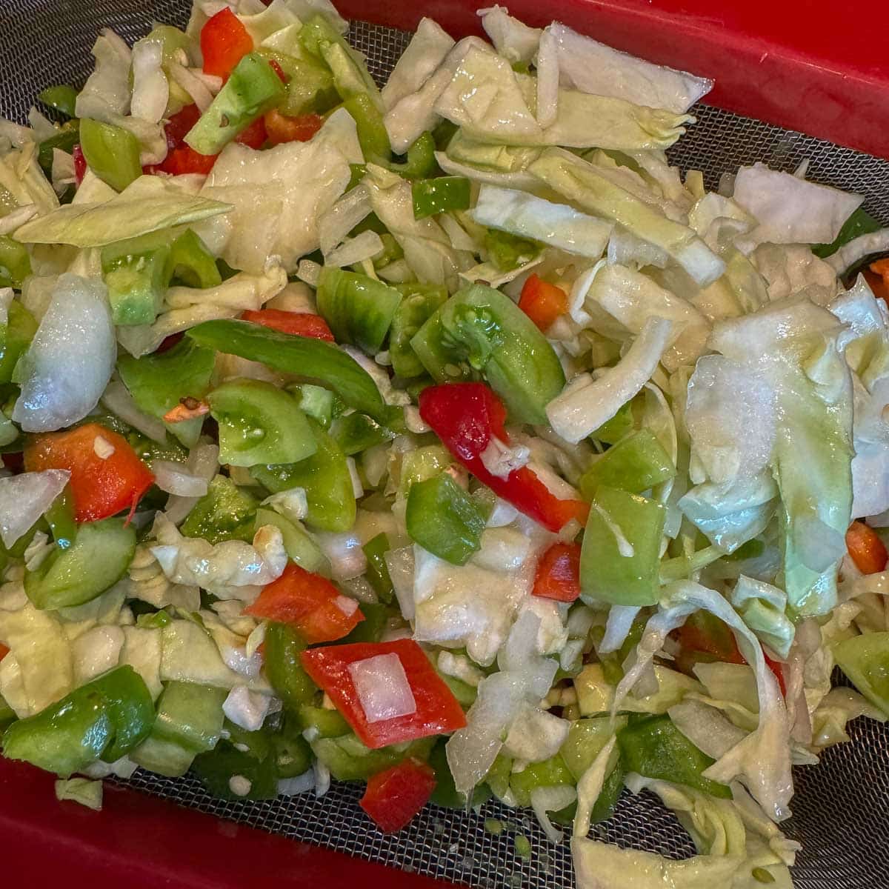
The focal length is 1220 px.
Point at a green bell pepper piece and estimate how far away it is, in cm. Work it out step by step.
Pixel: (296, 361)
Endpoints: (196, 325), (387, 405)
Size in the image = √((387 − 196)² + (405 − 325)²) = 207 px
Real size ≈ 4.4 cm
Depth = focal length × real size ÷ size in the image = 1220 × 4.4 ÷ 207 = 25.9 cm
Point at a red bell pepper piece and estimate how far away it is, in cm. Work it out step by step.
Pixel: (475, 435)
Endpoints: (430, 387), (564, 525)
Size in the image = √((564 − 430)² + (525 − 387)²) = 192 px
Real size ≈ 4.3 cm
Depth = focal length × real size ÷ size in the image = 1220 × 4.3 ÷ 192 = 27.3 cm
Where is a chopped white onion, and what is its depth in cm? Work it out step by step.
Pixel: (382, 687)
Endpoints: (365, 658), (400, 716)
Size in the image = √((400 − 365)² + (716 − 658)²) = 68 px
Real size ≈ 1.5 cm
Depth = focal length × real size ÷ size in the image = 1220 × 1.5 ÷ 68 = 26.9 cm
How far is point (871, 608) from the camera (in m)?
0.313
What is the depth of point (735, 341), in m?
0.268
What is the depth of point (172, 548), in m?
0.272
